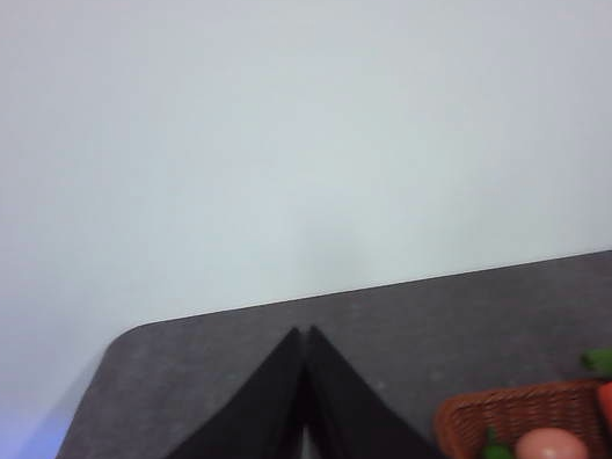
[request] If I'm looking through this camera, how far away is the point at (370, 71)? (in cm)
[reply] 68.3 cm.
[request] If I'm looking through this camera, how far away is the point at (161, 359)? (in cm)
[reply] 73.0 cm.
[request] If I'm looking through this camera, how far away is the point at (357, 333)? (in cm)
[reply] 71.4 cm.
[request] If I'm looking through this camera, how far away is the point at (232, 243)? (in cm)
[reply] 76.5 cm.
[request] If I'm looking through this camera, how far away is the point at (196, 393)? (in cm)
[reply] 66.0 cm.
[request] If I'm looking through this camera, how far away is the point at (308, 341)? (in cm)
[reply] 11.4 cm.
